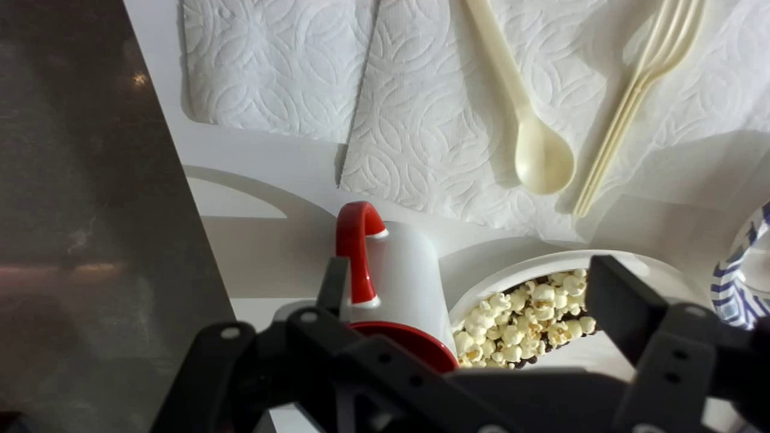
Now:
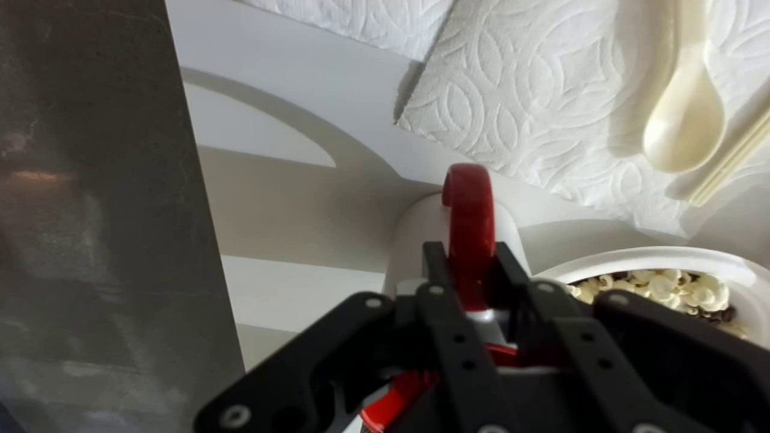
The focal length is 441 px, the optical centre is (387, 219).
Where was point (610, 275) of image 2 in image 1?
[533, 281]
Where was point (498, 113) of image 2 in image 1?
[408, 170]
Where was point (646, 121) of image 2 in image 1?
[514, 160]
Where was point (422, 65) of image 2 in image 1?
[346, 145]
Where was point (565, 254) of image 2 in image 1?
[495, 269]
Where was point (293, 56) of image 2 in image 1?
[257, 153]
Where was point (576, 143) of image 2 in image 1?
[471, 183]
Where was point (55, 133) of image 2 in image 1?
[109, 226]
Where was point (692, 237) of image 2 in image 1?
[590, 241]
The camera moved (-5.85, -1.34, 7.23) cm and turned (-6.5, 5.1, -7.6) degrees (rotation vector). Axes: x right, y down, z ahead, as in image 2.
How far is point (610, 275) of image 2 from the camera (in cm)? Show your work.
Same point in image 1: (533, 281)
Lens distortion: small
With the camera's turn undone = (533, 281) rotated by (6.5, -5.1, 7.6) degrees = (483, 245)
Parallax in x = 483 - 610 = -127 px
Pixels from centre = 483 - 387 = 96 px
Depth = (focal length * move right - pixels from centre * move ahead) / parallax = (441 * (-5.85) - 96 * 7.23) / (-127) = (-2579.85 - 694.08) / (-127) = -3273.93 / (-127) = 25.8 cm
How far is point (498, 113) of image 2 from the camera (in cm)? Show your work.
Same point in image 1: (408, 170)
Lens distortion: small
With the camera's turn undone = (408, 170) rotated by (6.5, -5.1, 7.6) degrees = (379, 119)
Parallax in x = 379 - 498 = -119 px
Pixels from centre = 379 - 387 = -8 px
Depth = (focal length * move right - pixels from centre * move ahead) / parallax = (441 * (-5.85) - (-8) * 7.23) / (-119) = (-2579.85 - (-57.84)) / (-119) = -2522.01 / (-119) = 21.2 cm
